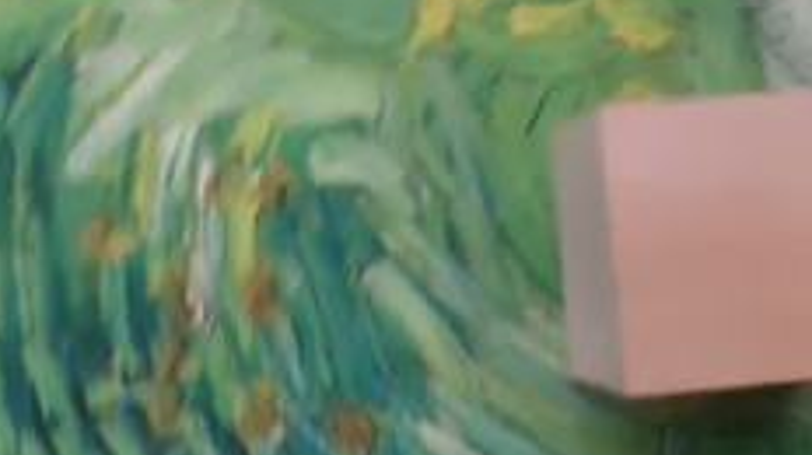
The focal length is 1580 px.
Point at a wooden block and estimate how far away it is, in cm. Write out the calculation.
Position in the image: (736, 274)
Opposite edges: (720, 99), (746, 385)
Span in pixels = sqrt((746 - 720)**2 + (385 - 99)**2) = 287 px
Physical span ~ 5.6 cm
Distance = focal length * physical span / span in pixels = 1580 * 5.6 / 287 = 30.8 cm
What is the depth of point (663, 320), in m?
0.307
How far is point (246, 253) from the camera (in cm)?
35.2
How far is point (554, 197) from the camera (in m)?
0.364
